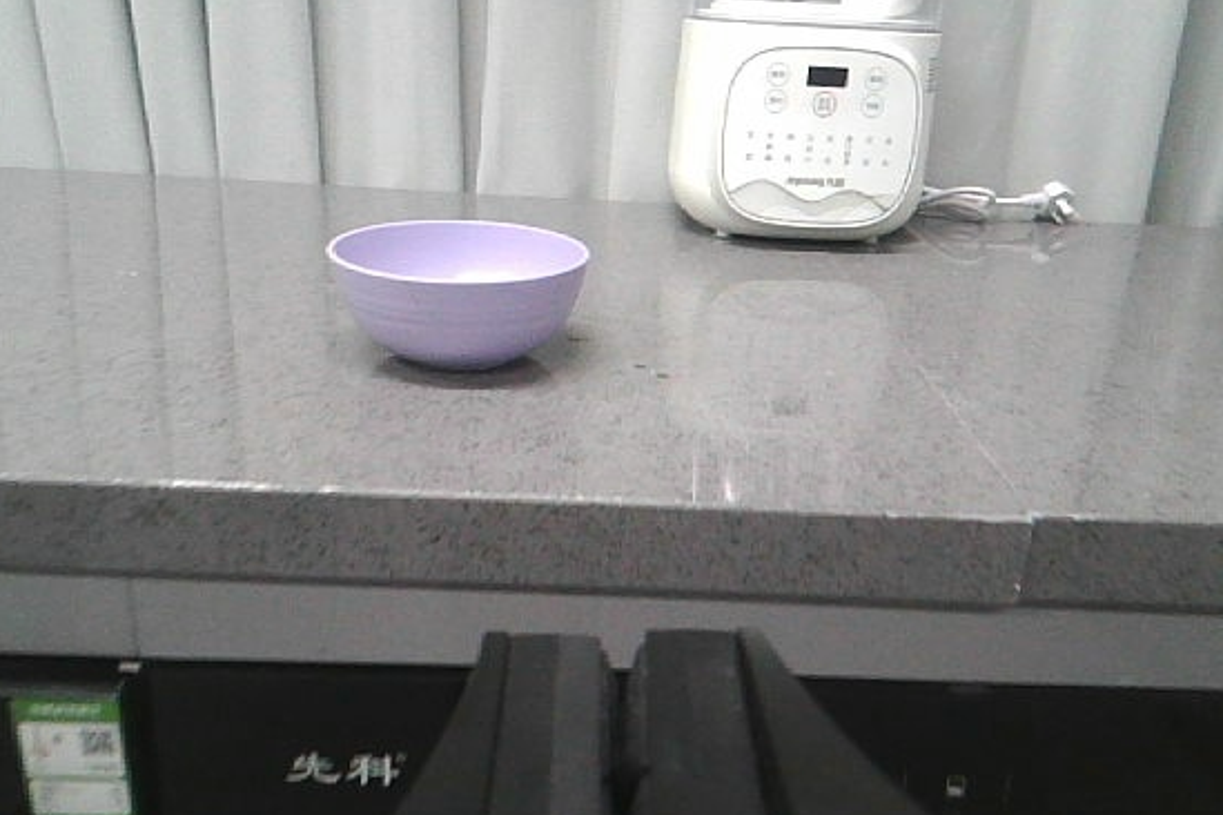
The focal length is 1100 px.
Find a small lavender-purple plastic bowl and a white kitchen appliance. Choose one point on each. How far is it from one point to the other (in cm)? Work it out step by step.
Small lavender-purple plastic bowl: pixel (446, 292), depth ≈ 51.8 cm
White kitchen appliance: pixel (807, 76), depth ≈ 81.8 cm
Offset in the image plane ≈ 29.3 cm
Depth offset = 81.8 - 51.8 = 30.0 cm
Straight-line distance = √(offset in the image plane² + depth offset²) = √(29.3² + 30.0²) = 41.9 cm
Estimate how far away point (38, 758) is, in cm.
48.3
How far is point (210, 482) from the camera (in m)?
0.440
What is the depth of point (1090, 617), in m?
0.473
